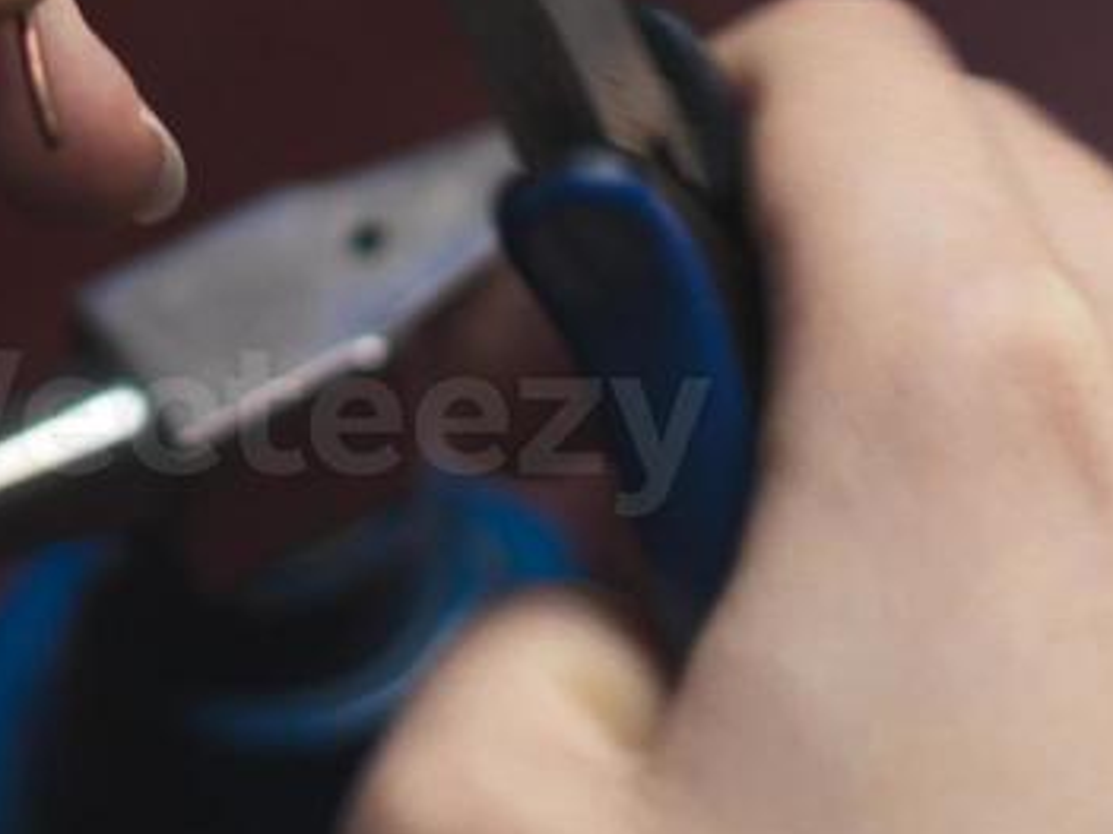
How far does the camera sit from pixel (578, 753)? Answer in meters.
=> 0.352 meters
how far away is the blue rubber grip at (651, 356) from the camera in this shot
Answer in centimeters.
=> 35.1 centimeters
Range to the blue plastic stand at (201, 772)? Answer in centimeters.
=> 39.5 centimeters
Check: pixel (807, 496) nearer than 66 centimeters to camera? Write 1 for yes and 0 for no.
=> 1
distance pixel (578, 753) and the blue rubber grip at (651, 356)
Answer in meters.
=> 0.026 meters
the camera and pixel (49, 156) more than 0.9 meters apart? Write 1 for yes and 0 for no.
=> 0
